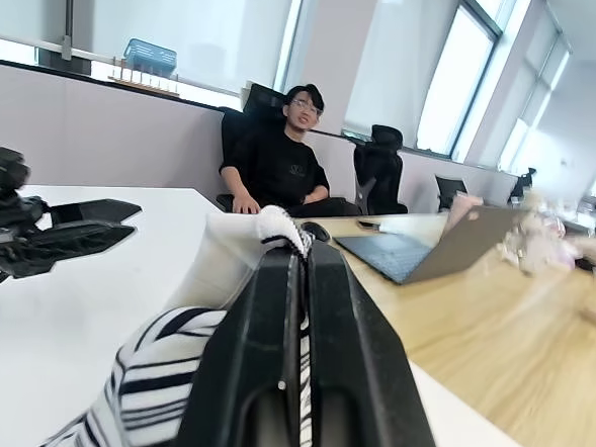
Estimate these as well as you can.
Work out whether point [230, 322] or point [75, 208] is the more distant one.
point [75, 208]
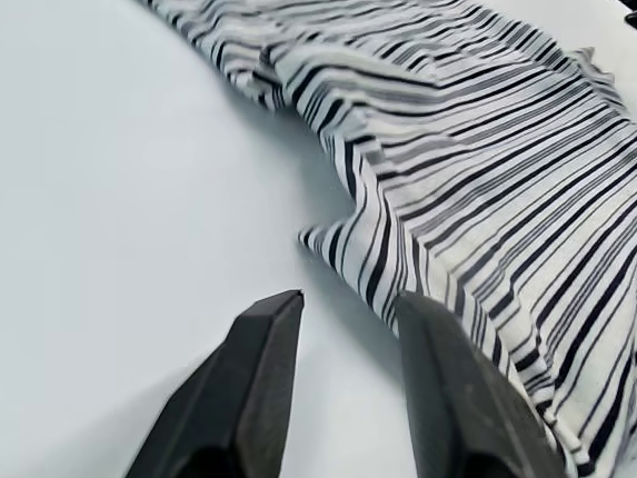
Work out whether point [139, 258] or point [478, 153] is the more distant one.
point [478, 153]
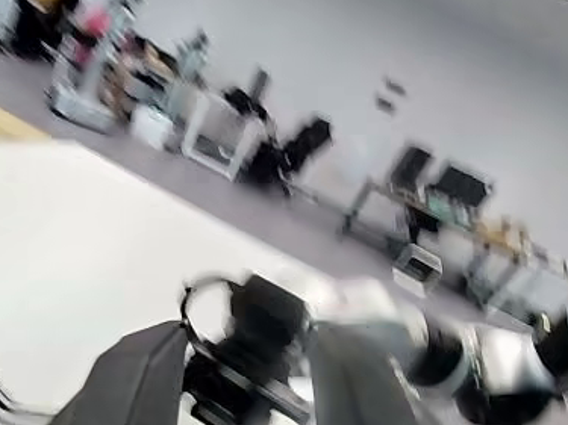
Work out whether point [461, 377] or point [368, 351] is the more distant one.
point [461, 377]
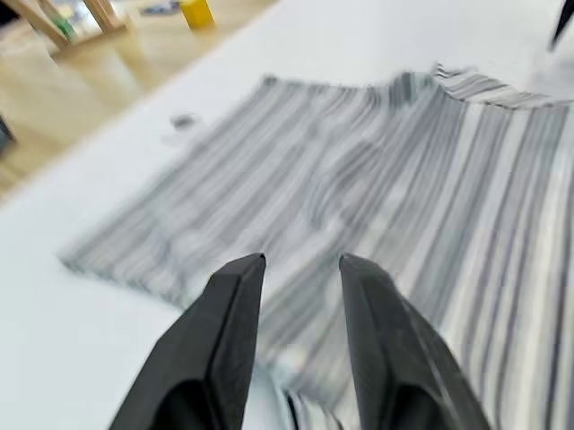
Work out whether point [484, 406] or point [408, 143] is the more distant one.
point [408, 143]
